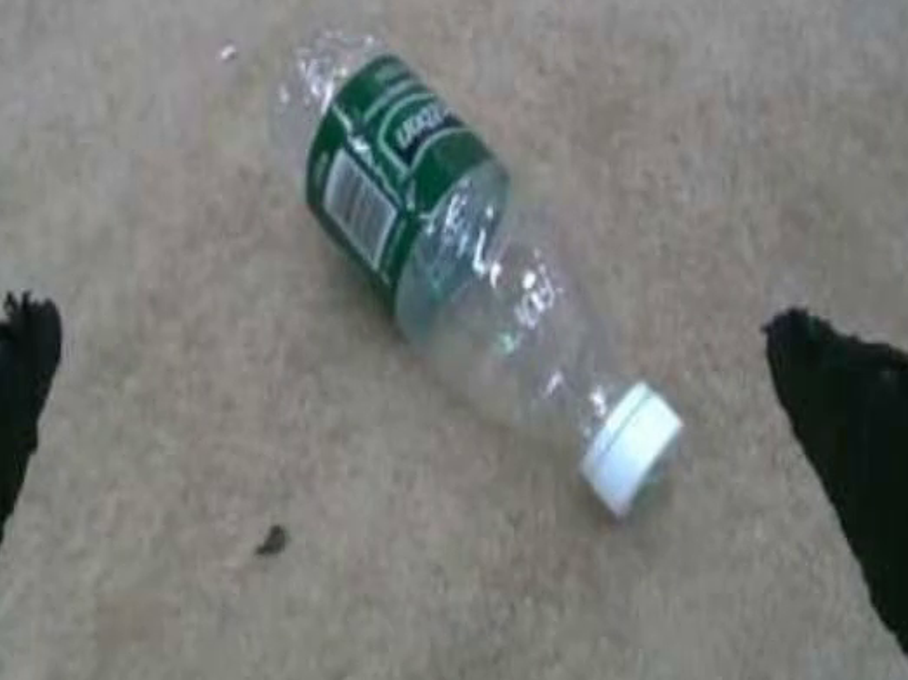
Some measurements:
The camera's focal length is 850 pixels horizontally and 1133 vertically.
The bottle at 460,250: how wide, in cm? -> Maybe 5 centimetres.
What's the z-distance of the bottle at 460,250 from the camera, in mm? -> 289 millimetres.
